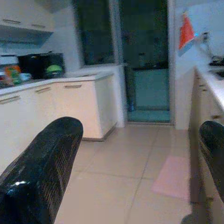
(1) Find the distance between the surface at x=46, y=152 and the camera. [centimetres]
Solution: ~7.0 cm
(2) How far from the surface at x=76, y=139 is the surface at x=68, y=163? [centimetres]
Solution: ~1.2 cm
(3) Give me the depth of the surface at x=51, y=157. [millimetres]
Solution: ~69 mm
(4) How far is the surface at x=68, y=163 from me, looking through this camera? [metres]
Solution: ~0.085 m
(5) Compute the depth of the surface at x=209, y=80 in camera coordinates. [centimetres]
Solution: ~96.3 cm
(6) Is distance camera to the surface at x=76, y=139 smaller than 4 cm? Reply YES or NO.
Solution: NO
